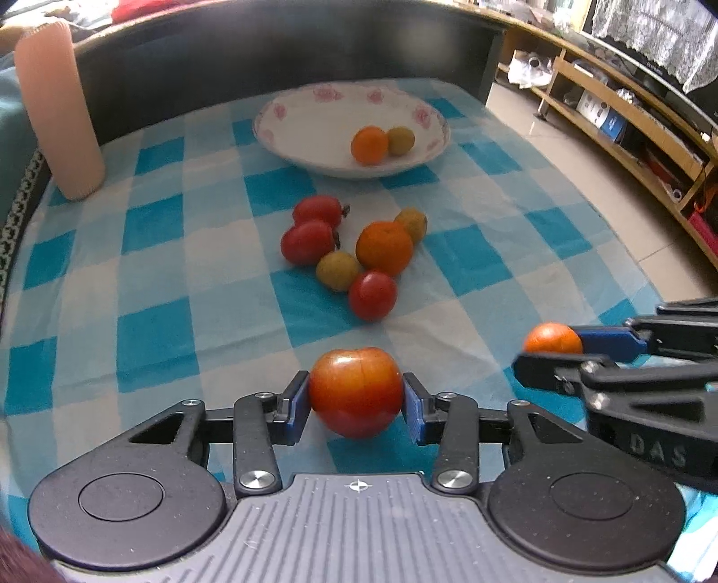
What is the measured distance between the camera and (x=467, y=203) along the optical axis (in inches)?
10.56

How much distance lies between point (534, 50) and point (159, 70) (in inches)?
66.96

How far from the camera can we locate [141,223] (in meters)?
0.227

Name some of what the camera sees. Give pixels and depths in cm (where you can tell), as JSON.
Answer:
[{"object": "yellow fruit", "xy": [400, 140], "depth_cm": 27.0}, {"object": "large red-orange tomato", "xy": [356, 391], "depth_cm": 12.3}, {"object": "white floral bowl", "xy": [292, 135], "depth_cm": 28.9}, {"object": "tall pink cylinder", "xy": [59, 112]}]

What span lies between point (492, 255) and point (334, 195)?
5.21 inches

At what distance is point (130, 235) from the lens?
22.0 centimetres

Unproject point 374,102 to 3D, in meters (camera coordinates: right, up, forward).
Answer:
(0.017, 0.223, 0.324)

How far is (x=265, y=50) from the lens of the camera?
29.6 centimetres

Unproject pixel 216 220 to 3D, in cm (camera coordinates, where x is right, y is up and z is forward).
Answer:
(-10.8, 6.3, 23.5)

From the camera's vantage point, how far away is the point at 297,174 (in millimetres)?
272

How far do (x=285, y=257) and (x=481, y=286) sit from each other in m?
0.133

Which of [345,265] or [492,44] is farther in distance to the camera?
[492,44]

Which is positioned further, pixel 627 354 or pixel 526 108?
pixel 526 108

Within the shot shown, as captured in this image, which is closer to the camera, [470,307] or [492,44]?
[470,307]

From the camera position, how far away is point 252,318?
0.193m

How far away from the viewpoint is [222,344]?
18.2cm

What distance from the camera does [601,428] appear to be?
0.090 metres

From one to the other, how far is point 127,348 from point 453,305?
210 millimetres
